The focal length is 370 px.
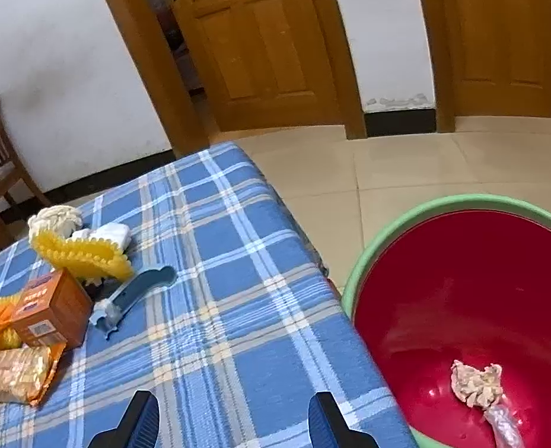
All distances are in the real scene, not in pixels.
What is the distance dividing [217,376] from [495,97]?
209.1 cm

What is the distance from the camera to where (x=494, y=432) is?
0.318 metres

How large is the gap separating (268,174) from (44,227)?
4.310 ft

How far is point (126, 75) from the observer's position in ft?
5.401

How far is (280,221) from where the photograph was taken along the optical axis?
295 millimetres

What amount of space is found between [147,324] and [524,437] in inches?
16.70

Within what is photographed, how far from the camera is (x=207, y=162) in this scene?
0.442 m

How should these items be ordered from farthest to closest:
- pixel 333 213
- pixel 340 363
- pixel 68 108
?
pixel 68 108 > pixel 333 213 > pixel 340 363

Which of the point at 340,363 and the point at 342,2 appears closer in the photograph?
the point at 340,363

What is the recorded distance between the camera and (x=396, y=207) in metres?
1.222

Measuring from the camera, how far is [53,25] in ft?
4.759

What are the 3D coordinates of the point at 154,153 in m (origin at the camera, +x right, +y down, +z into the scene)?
(-0.650, -0.410, 1.928)

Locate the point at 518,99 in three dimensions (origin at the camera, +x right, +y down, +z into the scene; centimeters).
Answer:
(134.8, -77.2, 163.4)

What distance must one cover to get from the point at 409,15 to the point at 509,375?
1509mm

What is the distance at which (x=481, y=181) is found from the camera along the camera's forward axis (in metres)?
1.244

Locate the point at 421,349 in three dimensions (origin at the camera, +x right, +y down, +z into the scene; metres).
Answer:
(0.175, 0.138, 0.389)

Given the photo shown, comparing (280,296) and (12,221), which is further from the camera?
(12,221)

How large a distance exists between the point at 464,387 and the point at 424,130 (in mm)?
1519

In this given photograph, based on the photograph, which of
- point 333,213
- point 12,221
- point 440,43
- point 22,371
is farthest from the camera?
point 12,221

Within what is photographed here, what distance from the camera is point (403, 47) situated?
1434mm

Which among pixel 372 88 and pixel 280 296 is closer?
pixel 280 296

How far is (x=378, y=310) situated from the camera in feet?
1.013

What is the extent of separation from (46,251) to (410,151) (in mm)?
1539
